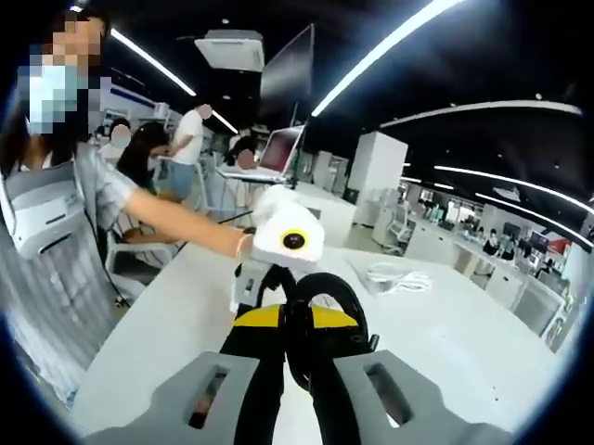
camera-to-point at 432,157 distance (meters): 4.217
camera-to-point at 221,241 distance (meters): 0.319
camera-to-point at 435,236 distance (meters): 2.188
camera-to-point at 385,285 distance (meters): 0.457
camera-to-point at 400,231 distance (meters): 2.950
